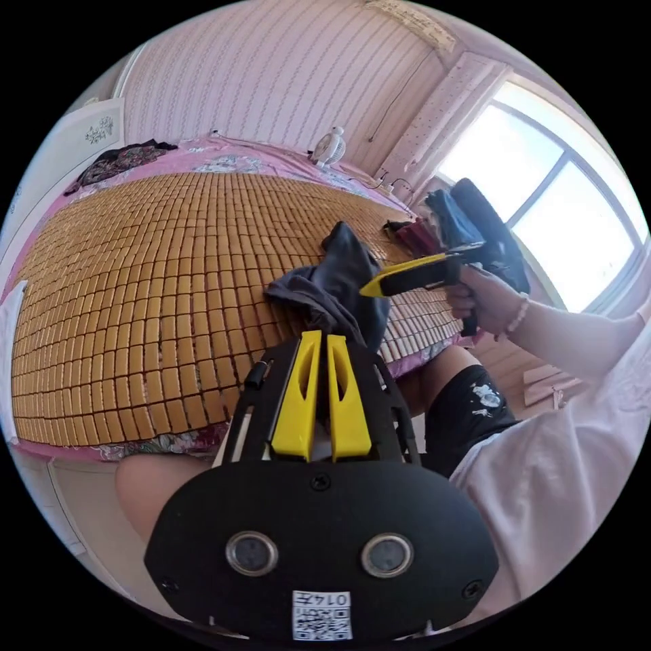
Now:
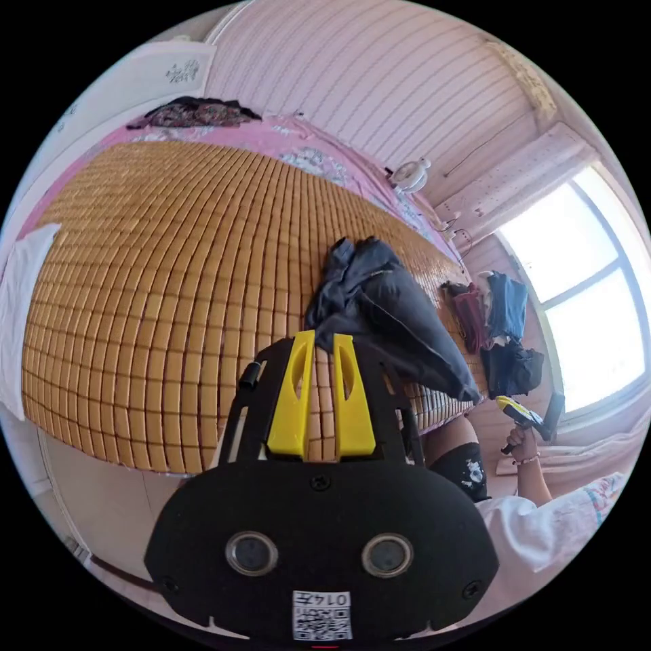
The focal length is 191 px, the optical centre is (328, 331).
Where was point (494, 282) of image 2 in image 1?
[433, 201]
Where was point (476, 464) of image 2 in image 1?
[485, 387]
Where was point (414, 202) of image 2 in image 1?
[343, 171]
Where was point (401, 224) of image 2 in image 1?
[326, 188]
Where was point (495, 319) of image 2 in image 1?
[448, 235]
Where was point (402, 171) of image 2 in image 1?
[320, 146]
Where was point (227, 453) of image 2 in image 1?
on the gripper
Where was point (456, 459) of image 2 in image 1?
[459, 386]
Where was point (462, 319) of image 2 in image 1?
[414, 249]
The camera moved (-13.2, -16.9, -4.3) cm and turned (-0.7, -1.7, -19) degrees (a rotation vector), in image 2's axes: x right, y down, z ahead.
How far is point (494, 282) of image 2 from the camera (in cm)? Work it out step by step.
Match in image 1: (433, 201)
Lens distortion: too large to triangulate
Depth by eye ≈ 68.3 cm
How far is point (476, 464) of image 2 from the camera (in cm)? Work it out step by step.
Match in image 1: (485, 387)
Lens distortion: too large to triangulate
Depth by eye ≈ 42.1 cm
